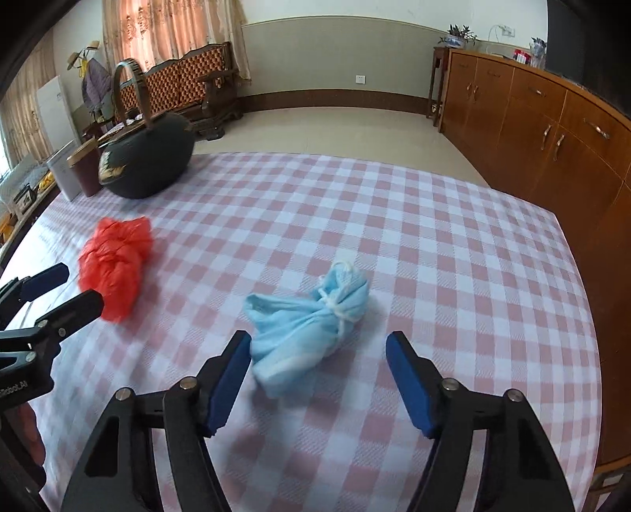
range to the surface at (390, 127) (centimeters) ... 156.6
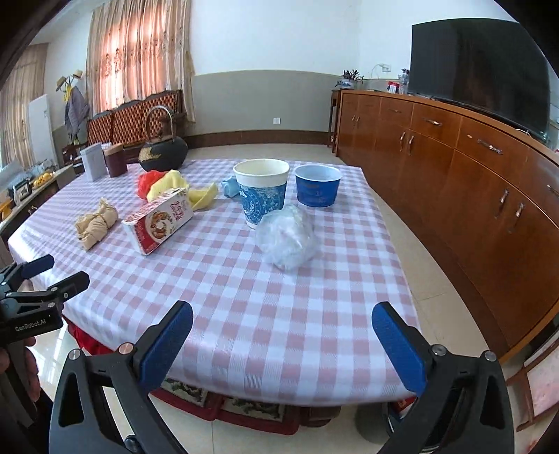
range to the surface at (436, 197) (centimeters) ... 86.2
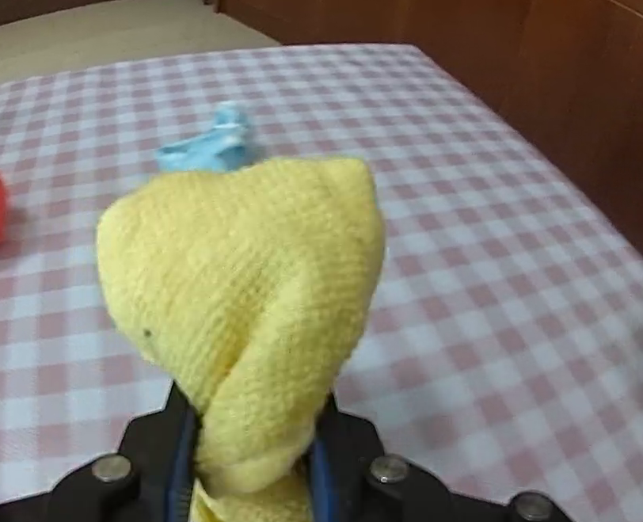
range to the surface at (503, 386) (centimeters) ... 19.9
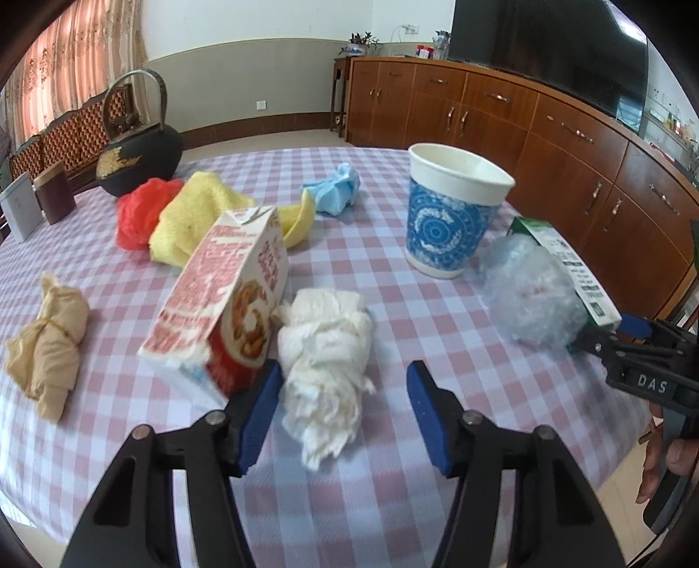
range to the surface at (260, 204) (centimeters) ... 25.5
